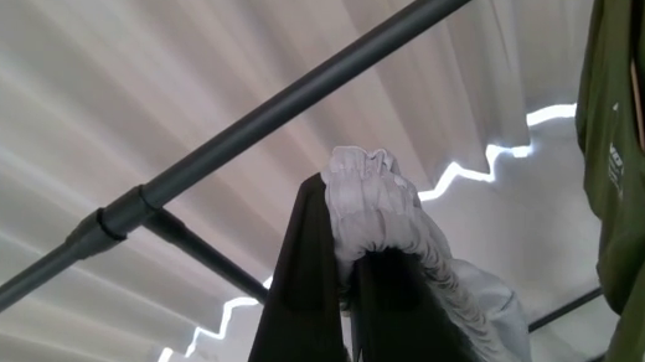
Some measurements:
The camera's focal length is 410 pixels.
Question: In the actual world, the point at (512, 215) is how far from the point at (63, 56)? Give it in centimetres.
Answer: About 133.5 centimetres

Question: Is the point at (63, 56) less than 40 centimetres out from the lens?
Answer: No

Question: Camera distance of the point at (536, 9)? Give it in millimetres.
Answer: About 1114 millimetres

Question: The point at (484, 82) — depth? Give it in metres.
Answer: About 1.217 metres

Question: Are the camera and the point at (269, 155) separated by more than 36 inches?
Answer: Yes

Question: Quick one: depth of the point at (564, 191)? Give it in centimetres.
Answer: About 133.1 centimetres

